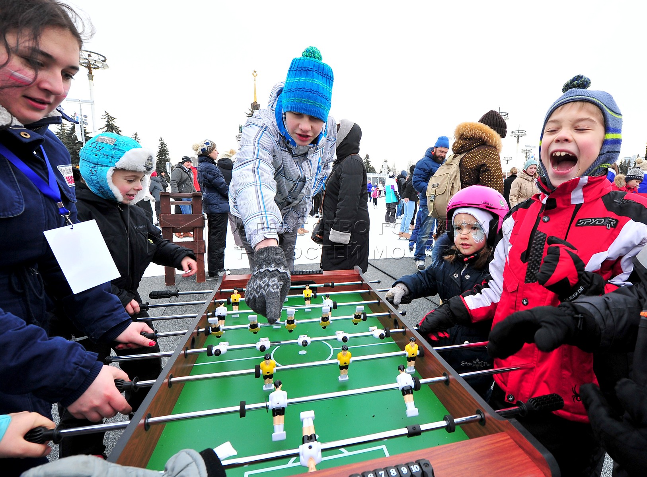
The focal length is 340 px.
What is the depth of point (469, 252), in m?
1.18
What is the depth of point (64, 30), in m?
0.65
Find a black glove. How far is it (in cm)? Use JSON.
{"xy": [544, 331], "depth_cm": 63.5}
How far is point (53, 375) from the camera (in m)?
0.59
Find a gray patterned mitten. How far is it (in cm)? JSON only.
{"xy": [268, 283], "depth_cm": 78.6}
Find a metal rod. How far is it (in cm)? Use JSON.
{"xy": [264, 405], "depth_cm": 67.4}
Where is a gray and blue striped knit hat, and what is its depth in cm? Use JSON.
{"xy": [610, 122], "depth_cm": 79.6}
